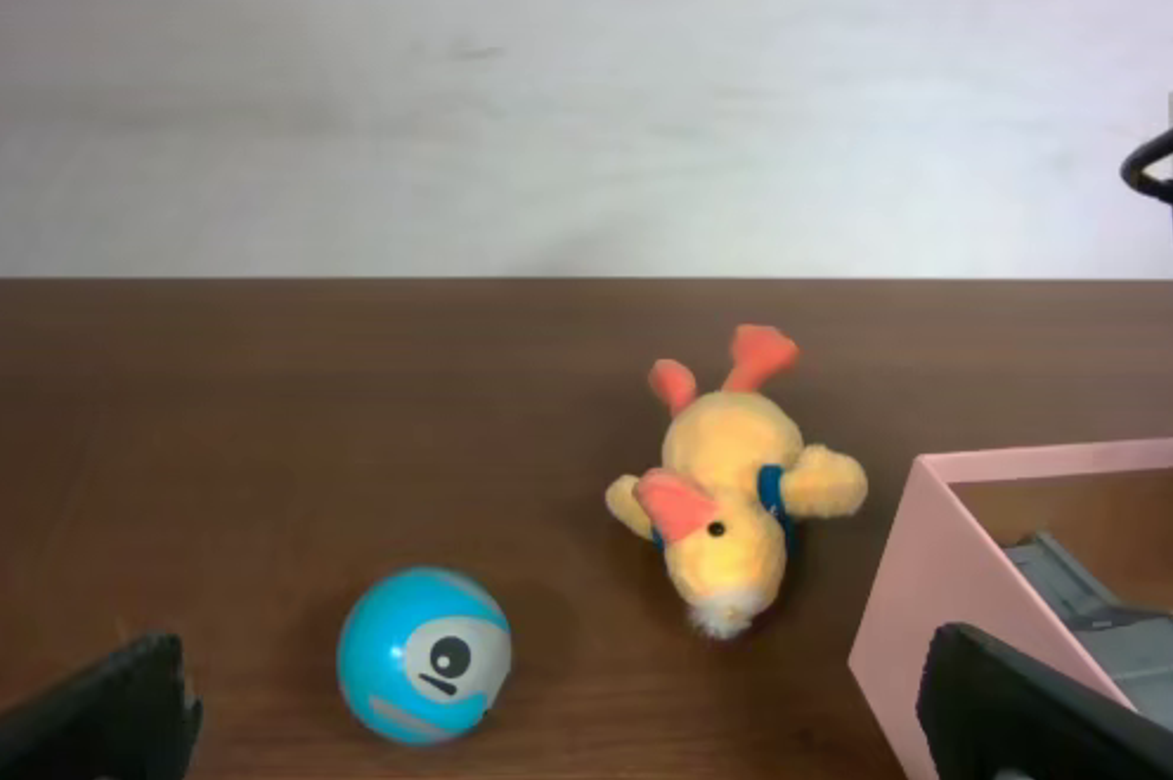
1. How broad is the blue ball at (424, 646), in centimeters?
5.5
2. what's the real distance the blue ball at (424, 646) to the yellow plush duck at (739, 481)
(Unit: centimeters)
15.2
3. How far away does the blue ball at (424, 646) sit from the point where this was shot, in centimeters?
24.0
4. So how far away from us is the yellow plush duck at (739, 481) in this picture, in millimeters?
327
